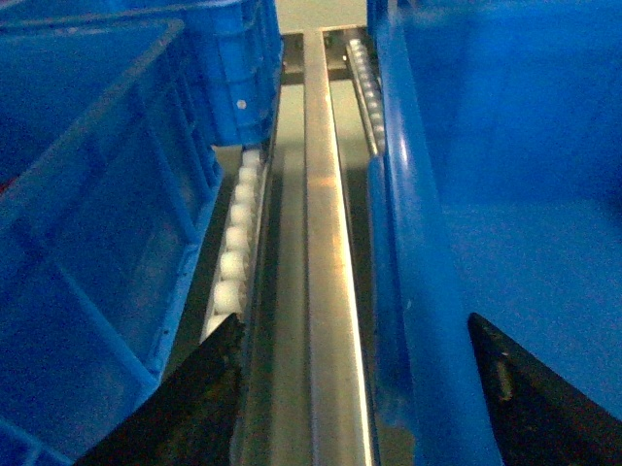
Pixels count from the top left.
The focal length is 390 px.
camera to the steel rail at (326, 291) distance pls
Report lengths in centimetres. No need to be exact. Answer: 31 centimeters
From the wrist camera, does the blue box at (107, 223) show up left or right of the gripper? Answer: left
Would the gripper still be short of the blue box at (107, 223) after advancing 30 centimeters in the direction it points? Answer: no
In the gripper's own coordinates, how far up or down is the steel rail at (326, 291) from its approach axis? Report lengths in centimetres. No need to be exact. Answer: down: 12 centimeters
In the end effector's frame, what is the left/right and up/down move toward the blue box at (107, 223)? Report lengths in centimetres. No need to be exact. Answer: left: 13 centimeters, down: 4 centimeters
